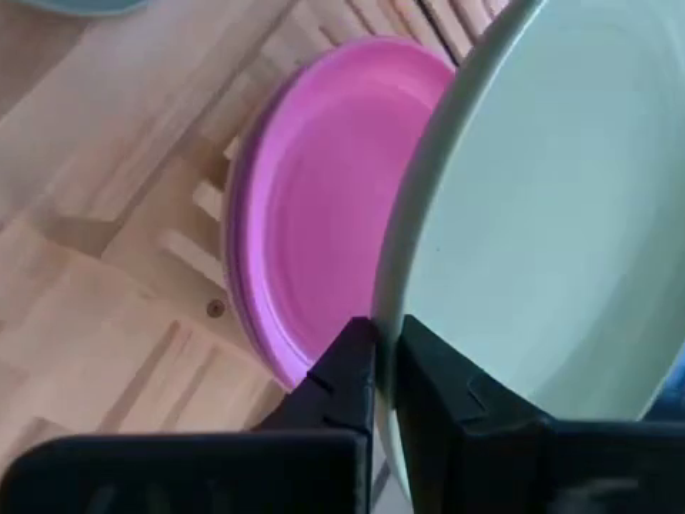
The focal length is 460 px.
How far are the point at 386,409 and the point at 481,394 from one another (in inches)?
1.25

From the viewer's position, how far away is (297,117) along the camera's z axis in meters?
0.20

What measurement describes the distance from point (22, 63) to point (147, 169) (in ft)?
0.34

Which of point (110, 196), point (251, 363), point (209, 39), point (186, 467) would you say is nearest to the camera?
point (186, 467)

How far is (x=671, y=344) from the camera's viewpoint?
197 mm

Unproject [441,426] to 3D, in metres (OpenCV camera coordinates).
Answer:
(0.014, 0.024, 0.065)

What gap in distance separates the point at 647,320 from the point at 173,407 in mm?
347

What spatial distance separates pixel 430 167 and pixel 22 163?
0.32 m

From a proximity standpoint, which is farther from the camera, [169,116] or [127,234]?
[169,116]

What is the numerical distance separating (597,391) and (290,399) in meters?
0.17

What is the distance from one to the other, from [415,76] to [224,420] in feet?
1.09

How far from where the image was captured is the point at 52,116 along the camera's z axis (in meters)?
0.31

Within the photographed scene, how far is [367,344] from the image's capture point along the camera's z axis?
8.7 centimetres

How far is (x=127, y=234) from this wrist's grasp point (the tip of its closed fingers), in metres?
0.13

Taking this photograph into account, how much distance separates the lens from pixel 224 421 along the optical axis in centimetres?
42.1

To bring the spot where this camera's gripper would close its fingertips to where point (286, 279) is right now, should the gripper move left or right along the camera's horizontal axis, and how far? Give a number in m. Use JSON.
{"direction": "left", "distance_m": 0.035}

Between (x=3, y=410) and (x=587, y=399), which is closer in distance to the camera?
(x=587, y=399)

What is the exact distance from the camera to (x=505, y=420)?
0.201ft

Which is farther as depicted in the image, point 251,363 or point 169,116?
point 251,363

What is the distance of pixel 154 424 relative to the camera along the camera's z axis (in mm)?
378

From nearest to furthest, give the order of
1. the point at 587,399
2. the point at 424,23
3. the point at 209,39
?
the point at 587,399, the point at 209,39, the point at 424,23

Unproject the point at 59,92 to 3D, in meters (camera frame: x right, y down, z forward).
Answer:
(-0.196, -0.114, 0.314)

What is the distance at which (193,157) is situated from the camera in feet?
0.69

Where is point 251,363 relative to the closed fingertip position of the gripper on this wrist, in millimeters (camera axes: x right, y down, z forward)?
(-95, 81, 323)

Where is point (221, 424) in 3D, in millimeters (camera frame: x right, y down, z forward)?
(-110, 153, 419)

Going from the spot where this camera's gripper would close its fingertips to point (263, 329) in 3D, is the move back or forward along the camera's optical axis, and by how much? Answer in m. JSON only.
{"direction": "forward", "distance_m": 0.088}

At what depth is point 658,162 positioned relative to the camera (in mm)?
182
